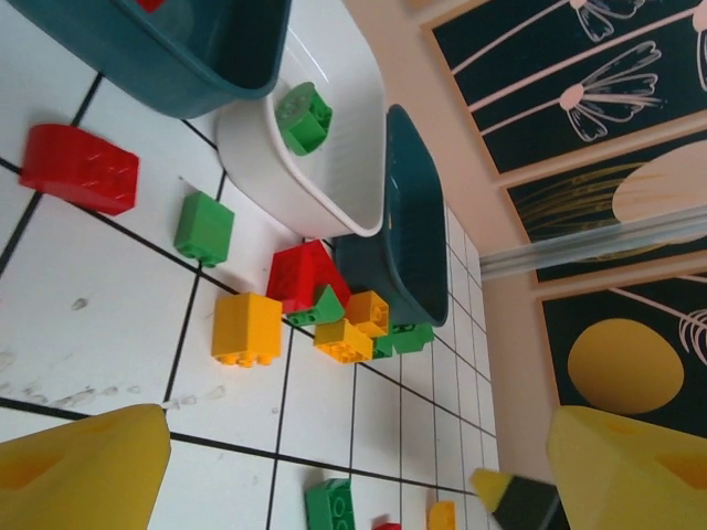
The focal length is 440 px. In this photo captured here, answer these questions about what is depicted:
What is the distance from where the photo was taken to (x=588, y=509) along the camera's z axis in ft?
0.261

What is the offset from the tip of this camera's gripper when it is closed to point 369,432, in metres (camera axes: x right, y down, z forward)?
(0.016, 0.126, 0.330)

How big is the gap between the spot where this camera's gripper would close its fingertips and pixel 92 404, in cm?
17.6

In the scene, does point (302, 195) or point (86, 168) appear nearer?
point (86, 168)

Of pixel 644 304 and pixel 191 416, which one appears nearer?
pixel 191 416

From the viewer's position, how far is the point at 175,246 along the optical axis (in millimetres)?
272

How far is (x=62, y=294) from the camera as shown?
21.0cm

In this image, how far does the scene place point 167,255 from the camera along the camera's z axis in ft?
0.877

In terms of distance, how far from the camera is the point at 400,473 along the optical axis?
45.7cm

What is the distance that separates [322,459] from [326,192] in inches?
9.65

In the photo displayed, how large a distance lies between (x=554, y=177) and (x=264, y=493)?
70.4 cm

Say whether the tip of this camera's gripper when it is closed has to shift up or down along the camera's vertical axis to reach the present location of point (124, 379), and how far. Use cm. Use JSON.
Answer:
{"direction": "down", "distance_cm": 2.4}

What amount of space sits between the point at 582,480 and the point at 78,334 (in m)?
0.221

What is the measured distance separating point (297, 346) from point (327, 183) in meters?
0.172

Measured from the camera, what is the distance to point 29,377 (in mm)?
191

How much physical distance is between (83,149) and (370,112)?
12.34 inches

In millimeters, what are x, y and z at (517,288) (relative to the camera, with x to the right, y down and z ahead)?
(367, 47, 963)

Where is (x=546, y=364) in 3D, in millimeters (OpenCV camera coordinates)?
(385, 192, 858)

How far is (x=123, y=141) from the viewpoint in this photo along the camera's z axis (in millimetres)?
258

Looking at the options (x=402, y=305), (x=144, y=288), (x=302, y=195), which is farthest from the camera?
(x=402, y=305)

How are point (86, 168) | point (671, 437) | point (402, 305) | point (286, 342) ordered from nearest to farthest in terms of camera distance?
1. point (671, 437)
2. point (86, 168)
3. point (286, 342)
4. point (402, 305)

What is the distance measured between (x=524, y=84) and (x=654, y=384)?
562 mm

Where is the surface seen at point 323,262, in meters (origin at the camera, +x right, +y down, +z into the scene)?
(-0.024, -0.004, 0.369)

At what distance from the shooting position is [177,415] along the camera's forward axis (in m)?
0.249

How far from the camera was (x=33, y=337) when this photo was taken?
0.642 ft

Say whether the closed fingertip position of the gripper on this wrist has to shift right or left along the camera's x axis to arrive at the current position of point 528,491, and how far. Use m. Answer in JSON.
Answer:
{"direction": "right", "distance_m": 0.132}
